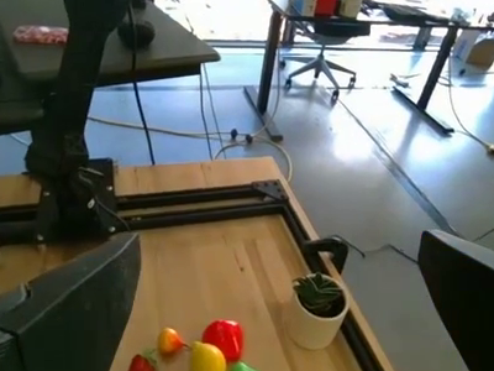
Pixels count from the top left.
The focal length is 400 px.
- Width across the small potted plant, please.
(A) 12.2 centimetres
(B) 7.3 centimetres
- B
- How long is the small potted plant in actual size?
(A) 10.3 centimetres
(B) 4.9 centimetres
(C) 2.4 centimetres
- A
- Give me the range from the camera to the small potted plant.
(A) 52.9 centimetres
(B) 117.2 centimetres
(C) 78.7 centimetres
- A
